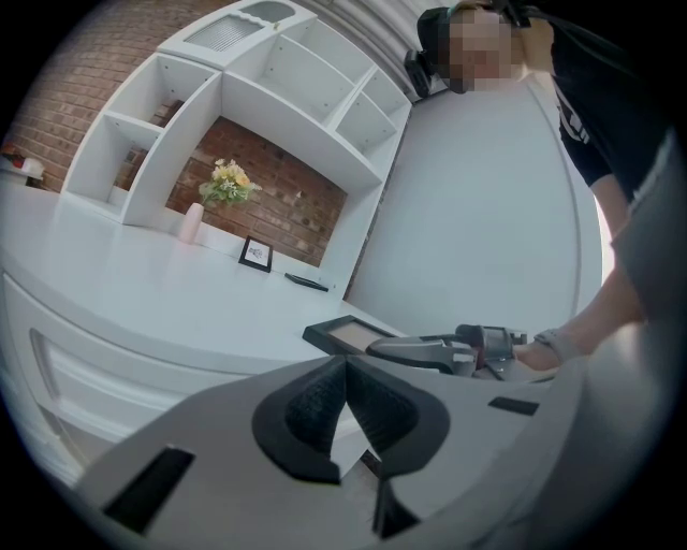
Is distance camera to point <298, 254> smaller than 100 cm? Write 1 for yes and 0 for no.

1

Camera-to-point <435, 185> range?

about 76.1 cm

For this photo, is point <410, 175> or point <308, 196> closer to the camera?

point <308, 196>

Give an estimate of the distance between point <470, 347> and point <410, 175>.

about 110.9 cm

